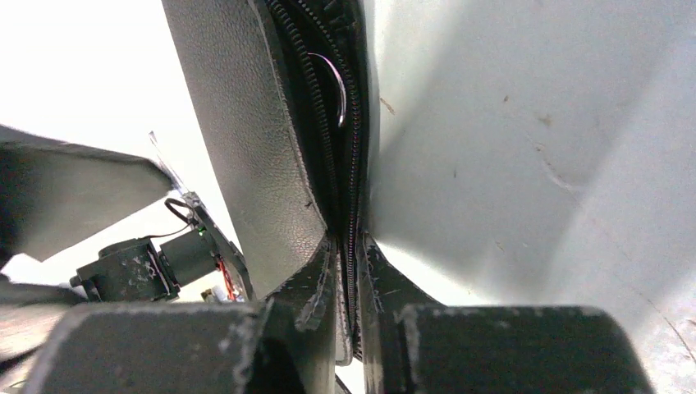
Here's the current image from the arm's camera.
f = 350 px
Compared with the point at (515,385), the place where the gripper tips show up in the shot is higher.
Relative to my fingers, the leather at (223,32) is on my left.
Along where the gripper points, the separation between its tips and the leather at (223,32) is 4 centimetres.
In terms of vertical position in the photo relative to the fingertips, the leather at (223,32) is further up.
